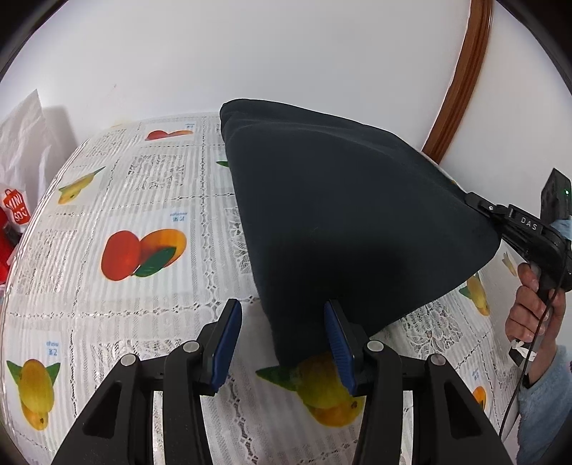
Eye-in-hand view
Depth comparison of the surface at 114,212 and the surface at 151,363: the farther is the surface at 114,212.
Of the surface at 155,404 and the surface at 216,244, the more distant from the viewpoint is the surface at 216,244.
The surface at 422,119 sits 0.516 metres from the camera.
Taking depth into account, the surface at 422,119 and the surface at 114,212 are 0.803 metres apart.
